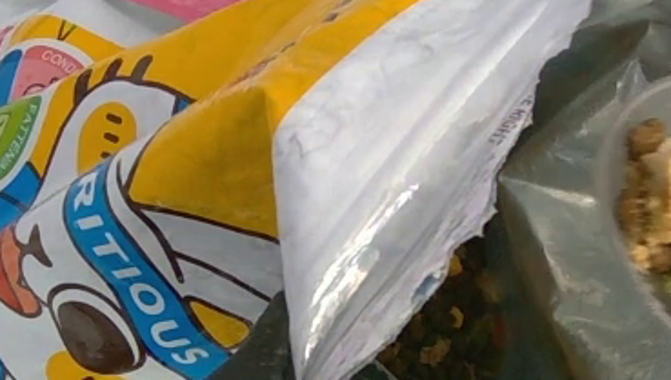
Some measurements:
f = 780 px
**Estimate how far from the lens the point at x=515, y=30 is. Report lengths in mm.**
123 mm

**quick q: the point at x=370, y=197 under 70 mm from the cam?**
No

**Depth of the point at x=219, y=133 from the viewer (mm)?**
139 mm

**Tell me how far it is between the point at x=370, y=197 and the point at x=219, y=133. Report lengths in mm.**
40 mm

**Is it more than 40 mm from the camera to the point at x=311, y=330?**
Yes

